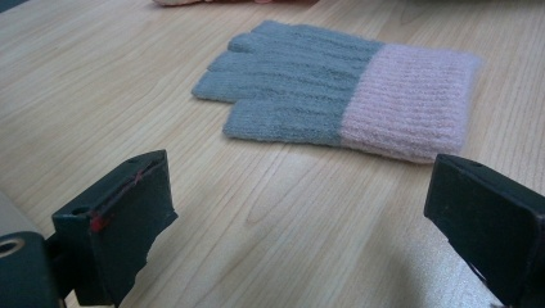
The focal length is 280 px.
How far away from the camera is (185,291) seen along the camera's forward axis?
0.366ft

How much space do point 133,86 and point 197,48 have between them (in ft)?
0.201

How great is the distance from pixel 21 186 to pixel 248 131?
0.137 metres

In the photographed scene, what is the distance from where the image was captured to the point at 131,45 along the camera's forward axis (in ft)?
0.835

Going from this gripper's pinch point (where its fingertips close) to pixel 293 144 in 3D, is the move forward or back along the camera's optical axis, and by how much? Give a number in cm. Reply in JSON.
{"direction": "forward", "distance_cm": 3.9}

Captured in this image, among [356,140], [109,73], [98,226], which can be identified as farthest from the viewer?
[109,73]

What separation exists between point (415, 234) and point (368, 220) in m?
0.019

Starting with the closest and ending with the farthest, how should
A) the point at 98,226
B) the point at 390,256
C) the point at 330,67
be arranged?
1. the point at 98,226
2. the point at 390,256
3. the point at 330,67

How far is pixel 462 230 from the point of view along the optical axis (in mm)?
75

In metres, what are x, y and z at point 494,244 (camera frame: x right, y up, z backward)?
(0.052, -0.021, -0.065)

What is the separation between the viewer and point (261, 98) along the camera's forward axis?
6.69 inches

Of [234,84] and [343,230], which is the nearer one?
[343,230]

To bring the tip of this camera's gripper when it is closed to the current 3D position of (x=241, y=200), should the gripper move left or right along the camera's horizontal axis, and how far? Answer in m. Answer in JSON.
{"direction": "left", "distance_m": 0.025}

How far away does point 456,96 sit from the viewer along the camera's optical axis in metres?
0.131

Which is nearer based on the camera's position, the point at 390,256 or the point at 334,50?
the point at 390,256

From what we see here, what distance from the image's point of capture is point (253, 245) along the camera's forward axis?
12.0 centimetres

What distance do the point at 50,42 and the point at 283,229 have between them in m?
0.321

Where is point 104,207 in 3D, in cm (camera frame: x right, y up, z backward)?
(-3.8, -1.2, -6.3)

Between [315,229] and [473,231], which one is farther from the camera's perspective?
[315,229]

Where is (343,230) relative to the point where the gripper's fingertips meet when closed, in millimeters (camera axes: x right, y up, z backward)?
(21, -25, -5)

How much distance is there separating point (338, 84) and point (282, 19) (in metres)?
0.117

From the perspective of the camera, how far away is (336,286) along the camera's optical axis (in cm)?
10.5

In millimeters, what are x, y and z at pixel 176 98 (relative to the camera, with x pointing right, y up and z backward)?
(-67, 39, -193)

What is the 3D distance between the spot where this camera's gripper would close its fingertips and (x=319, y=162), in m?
0.032

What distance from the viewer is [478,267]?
70 mm

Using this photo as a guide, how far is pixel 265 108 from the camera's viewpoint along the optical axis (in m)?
0.163

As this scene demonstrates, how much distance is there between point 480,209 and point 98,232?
0.090 m
